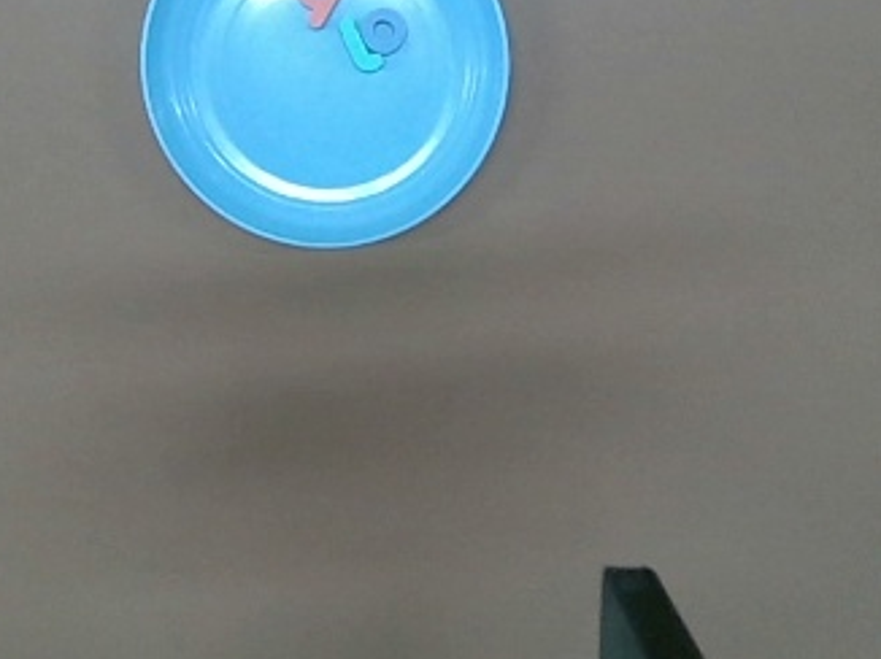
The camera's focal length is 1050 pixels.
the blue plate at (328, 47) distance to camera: 57 centimeters
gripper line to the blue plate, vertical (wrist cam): up by 11 centimeters
